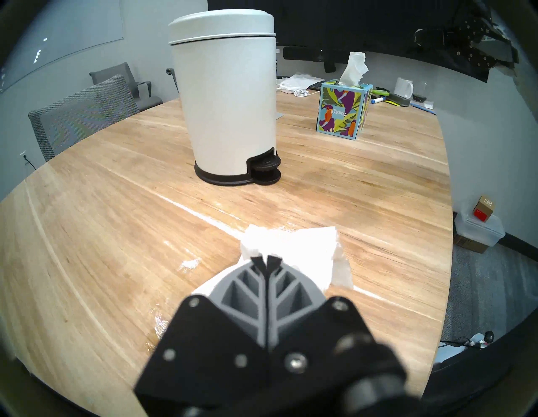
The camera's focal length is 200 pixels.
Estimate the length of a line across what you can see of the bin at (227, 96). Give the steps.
Physical span ~ 15.8 cm
Edge pixels: (180, 99), (276, 96)
Span in the image = sqrt((276 - 180)**2 + (99 - 96)**2) = 96 px
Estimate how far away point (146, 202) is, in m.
0.352
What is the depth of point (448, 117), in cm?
94.8
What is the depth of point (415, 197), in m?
0.349
